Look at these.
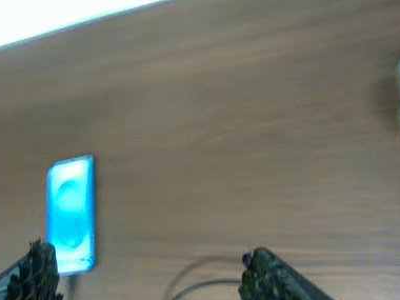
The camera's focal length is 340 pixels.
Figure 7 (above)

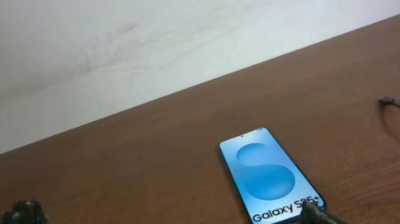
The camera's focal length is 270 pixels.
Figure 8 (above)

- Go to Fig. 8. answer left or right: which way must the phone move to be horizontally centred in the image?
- left
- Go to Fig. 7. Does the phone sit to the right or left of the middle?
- left
